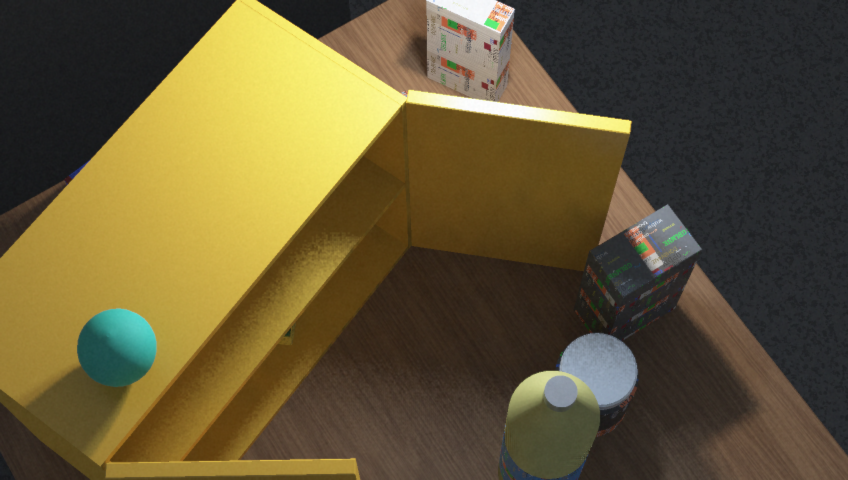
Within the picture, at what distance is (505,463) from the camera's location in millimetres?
1431

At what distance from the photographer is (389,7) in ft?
5.81

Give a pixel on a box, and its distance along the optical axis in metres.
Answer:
(470, 46), 1.608 metres

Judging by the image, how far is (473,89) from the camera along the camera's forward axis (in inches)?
66.75

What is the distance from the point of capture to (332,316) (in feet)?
5.24

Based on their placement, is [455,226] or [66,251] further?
[455,226]

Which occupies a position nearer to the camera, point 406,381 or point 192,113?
point 192,113

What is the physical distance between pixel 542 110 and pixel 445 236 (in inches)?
12.74

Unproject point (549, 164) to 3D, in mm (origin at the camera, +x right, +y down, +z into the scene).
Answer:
(126, -76, 1382)

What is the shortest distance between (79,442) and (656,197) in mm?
1630

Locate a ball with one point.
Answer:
(116, 347)

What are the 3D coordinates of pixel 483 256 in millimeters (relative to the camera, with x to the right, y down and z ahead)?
(70, 19, 1632)

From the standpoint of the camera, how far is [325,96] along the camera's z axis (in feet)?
4.31

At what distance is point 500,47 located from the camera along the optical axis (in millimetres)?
1583

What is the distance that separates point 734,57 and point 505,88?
114.8 centimetres

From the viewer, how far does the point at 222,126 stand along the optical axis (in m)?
1.30

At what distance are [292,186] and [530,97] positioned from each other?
0.52 m

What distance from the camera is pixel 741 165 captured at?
2642 millimetres
